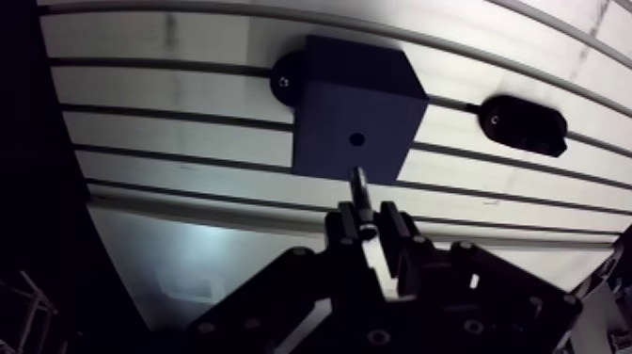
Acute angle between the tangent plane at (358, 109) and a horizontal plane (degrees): 0
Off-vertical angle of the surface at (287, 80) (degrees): 63
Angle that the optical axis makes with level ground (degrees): 46
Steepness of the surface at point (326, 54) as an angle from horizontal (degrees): 90
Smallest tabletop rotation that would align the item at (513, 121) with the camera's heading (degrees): 89
